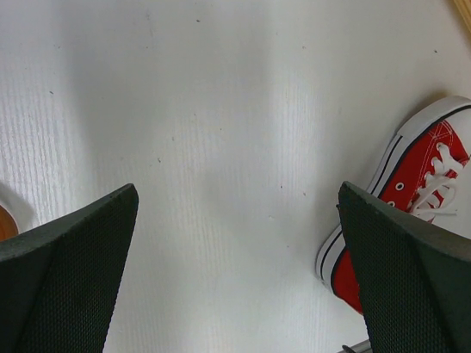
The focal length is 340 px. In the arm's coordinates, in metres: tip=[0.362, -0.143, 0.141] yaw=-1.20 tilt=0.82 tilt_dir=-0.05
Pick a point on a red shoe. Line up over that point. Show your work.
Red shoe: at (432, 146)
Going straight down, the gripper lands at: (169, 148)
Offset right in the picture ≈ 0.250 m
Offset up in the picture ≈ -0.009 m
Picture right, in the arm's axes = (cos(yaw), sin(yaw)) = (cos(-1.20), sin(-1.20)) = (0.362, -0.932)
Picture up, in the arm's axes = (-sin(yaw), cos(yaw)) = (0.932, 0.362)
Move = offset right · picture right + offset up · picture up = 0.250 · (0.362, -0.932) + (-0.009) · (0.932, 0.362) = (0.082, -0.236) m
Goal = tip + move = (0.362, -0.143) + (0.082, -0.236) = (0.444, -0.379) m
Length of the move = √(0.082² + (-0.236)²) = 0.250 m
Lined up before moving (within 0.02 m)? 0.250 ≥ 0.02, so no
